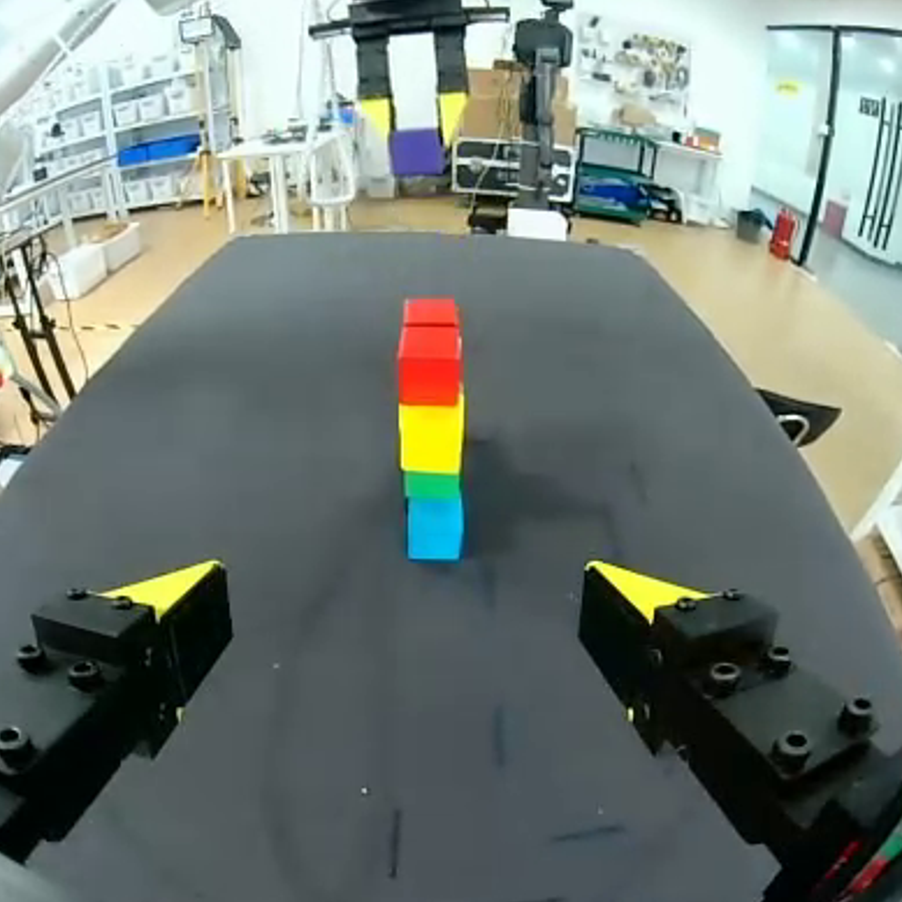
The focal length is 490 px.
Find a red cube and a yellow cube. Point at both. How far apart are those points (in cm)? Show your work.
Red cube: at (432, 351), depth ≈ 23.5 cm
Yellow cube: at (432, 432), depth ≈ 24.2 cm
Difference in the image plane ≈ 3.9 cm
Depth difference = 24.2 − 23.5 = 0.7 cm
Distance = √(difference in the image plane² + depth difference²) = √(3.9² + 0.7²) = 4.0 cm
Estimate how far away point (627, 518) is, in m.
0.299
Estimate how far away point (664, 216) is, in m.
3.855
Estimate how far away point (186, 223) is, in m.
3.611
